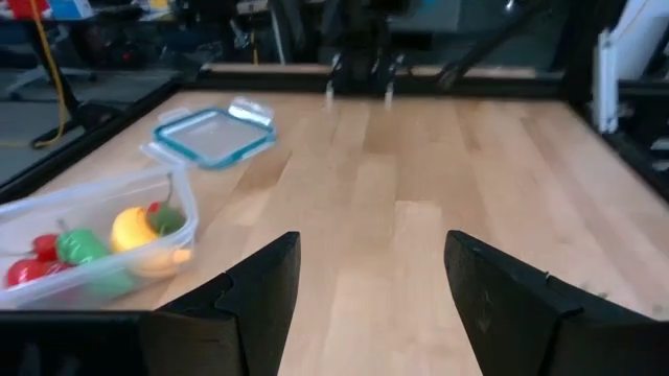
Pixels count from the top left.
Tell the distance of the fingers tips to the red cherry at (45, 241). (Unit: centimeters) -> 33.0 centimeters.
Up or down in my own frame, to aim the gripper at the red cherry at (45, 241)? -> Down.
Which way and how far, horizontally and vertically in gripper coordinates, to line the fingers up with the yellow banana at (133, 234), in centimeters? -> Left 18.7 centimeters, down 7.8 centimeters.
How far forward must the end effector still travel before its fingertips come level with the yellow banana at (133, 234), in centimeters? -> 16.2 centimeters.
